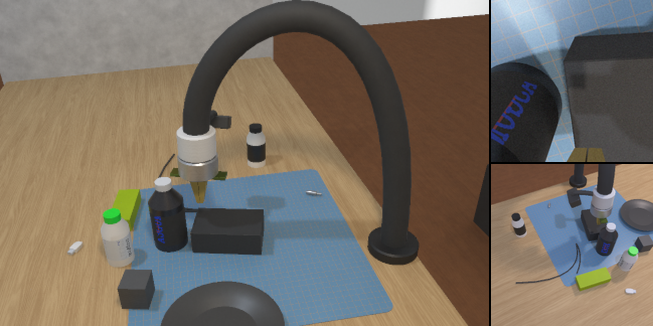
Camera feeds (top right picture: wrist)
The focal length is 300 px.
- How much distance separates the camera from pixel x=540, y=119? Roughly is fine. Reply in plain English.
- The estimated depth of pixel x=540, y=119 from the camera is 178 mm.
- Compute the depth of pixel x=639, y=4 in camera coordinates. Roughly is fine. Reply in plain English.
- The scene depth at pixel x=639, y=4 is 186 mm.
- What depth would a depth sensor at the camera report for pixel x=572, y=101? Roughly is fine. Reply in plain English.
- In this image, the depth of pixel x=572, y=101 is roughly 168 mm.
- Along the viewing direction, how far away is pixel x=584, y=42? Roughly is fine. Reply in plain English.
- Pixel x=584, y=42 sits 186 mm from the camera.
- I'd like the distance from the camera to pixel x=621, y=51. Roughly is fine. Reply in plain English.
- The distance from the camera to pixel x=621, y=51 is 164 mm.
